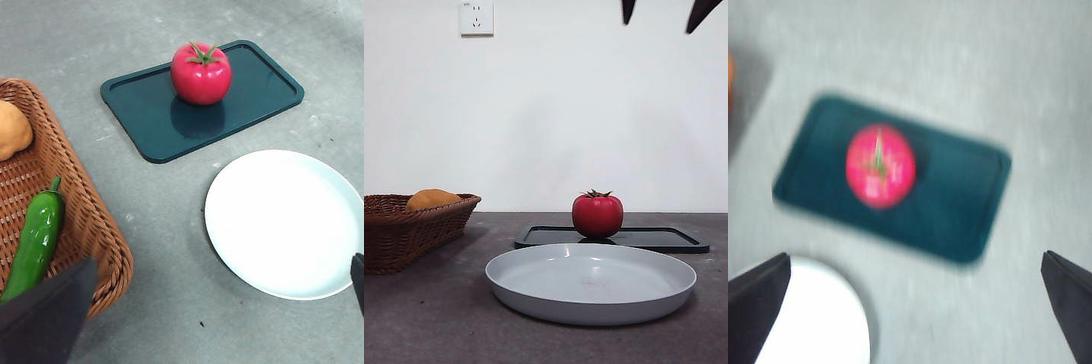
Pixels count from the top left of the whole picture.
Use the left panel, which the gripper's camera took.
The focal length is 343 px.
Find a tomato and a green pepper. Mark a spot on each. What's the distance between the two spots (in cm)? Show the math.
Tomato: at (200, 74), depth ≈ 43.6 cm
Green pepper: at (33, 239), depth ≈ 30.9 cm
Difference in the image plane ≈ 23.4 cm
Depth difference = 43.6 − 30.9 = 12.7 cm
Straight-line distance = √(difference in the image plane² + depth difference²) = √(23.4² + 12.7²) = 26.6 cm
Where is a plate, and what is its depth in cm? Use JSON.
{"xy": [227, 220], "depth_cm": 38.1}
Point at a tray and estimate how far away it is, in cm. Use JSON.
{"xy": [266, 90], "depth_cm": 52.1}
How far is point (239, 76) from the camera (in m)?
0.53
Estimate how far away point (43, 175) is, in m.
0.38
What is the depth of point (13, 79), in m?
0.39
